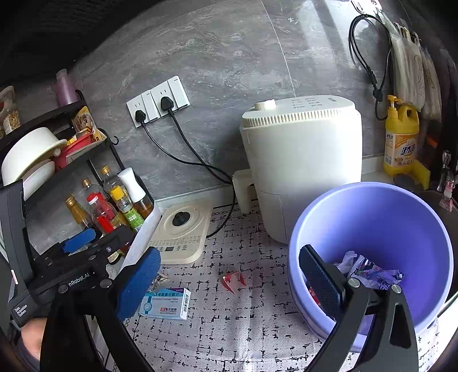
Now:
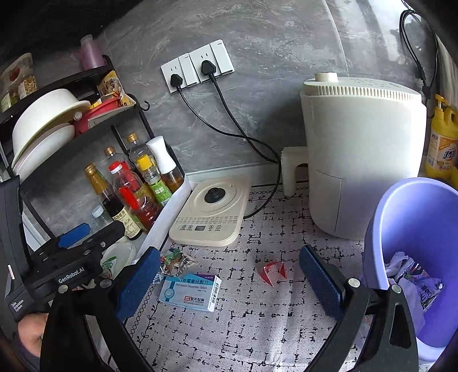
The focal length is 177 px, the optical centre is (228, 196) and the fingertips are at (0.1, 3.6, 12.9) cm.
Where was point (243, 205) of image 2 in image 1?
[205, 226]
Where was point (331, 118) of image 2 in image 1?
[264, 145]
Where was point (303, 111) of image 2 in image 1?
[243, 140]
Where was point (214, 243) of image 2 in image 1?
[182, 261]
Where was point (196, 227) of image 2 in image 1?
[166, 248]
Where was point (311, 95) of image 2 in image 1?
[247, 127]
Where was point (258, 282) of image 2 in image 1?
[221, 291]
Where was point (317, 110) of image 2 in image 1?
[252, 140]
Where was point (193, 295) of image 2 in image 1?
[167, 306]
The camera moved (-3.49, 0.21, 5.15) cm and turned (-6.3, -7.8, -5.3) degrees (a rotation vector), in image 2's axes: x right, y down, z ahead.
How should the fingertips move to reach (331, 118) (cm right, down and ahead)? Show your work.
Match in image 1: (264, 145)
Lens distortion: too large to triangulate
Depth by eye ≈ 16.4 cm
Right of the camera ≈ 11.8 cm
Down from the camera ≈ -9.0 cm
Offset = (right, down, depth) - fingertips = (11.8, -9.0, 16.4) - (0.1, 3.6, 12.9) = (11.7, -12.6, 3.5) cm
Between the fingers? no
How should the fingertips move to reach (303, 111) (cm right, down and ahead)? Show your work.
Match in image 1: (243, 140)
Lens distortion: too large to triangulate
Depth by eye ≈ 21.4 cm
Right of the camera ≈ 10.6 cm
Down from the camera ≈ -12.1 cm
Offset = (right, down, depth) - fingertips = (10.6, -12.1, 21.4) - (0.1, 3.6, 12.9) = (10.5, -15.7, 8.5) cm
Between the fingers? no
